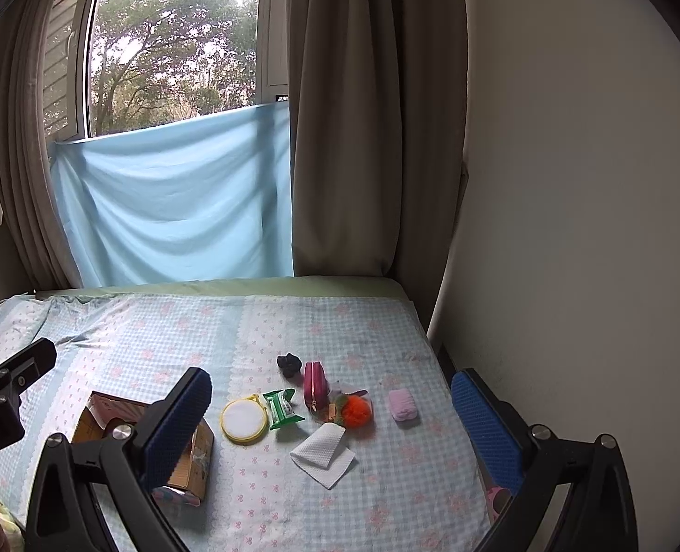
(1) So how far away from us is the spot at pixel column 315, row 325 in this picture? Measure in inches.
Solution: 32.2 inches
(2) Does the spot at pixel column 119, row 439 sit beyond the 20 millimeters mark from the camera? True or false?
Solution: true
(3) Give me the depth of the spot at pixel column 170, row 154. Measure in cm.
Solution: 91.4 centimeters
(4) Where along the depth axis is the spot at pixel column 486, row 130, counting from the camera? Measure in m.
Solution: 0.656 meters
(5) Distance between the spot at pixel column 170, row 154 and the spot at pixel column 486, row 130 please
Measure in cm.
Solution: 112.3 centimeters
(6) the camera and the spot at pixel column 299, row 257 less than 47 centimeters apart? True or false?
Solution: false
